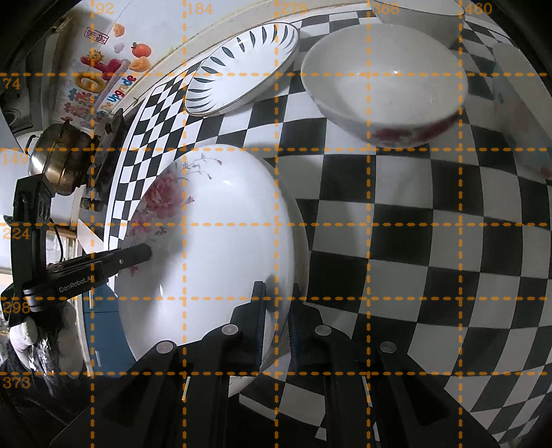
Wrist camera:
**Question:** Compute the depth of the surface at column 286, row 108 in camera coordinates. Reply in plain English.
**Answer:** That's 190 millimeters.

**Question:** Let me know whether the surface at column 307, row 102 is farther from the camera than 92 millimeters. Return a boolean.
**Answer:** True

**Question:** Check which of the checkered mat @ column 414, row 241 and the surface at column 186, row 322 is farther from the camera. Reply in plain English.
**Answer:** The surface at column 186, row 322, it's more distant.

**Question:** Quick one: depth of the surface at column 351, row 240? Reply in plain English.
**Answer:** Roughly 147 millimeters.

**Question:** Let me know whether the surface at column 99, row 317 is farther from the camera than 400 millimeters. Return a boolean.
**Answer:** True

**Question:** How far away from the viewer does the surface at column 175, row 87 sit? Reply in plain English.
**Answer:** About 346 millimeters.

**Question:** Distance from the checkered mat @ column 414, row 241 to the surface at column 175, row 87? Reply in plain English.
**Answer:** Roughly 500 millimeters in a straight line.

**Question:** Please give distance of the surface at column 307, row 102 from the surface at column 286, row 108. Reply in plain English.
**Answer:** About 24 millimeters.

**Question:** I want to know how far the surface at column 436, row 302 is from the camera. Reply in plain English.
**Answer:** Looks like 109 millimeters.

